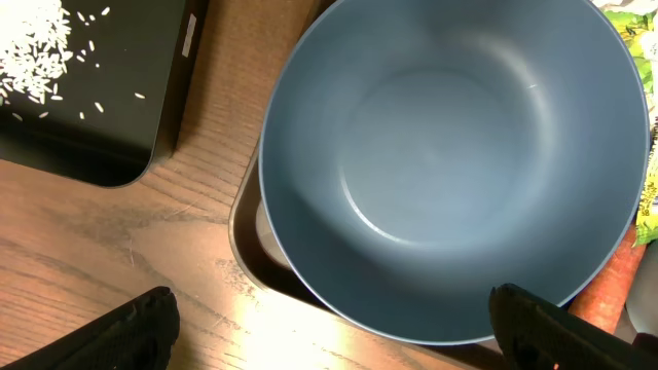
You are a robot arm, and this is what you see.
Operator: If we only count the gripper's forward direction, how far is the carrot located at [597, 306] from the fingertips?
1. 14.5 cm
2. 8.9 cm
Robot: 2. 8.9 cm
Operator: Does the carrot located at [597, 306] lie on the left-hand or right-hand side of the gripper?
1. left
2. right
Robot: 2. right
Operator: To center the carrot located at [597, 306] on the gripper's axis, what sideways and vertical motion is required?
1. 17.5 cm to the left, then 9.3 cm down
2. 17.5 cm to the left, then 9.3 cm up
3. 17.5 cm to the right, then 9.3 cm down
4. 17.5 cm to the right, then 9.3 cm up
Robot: 3. 17.5 cm to the right, then 9.3 cm down
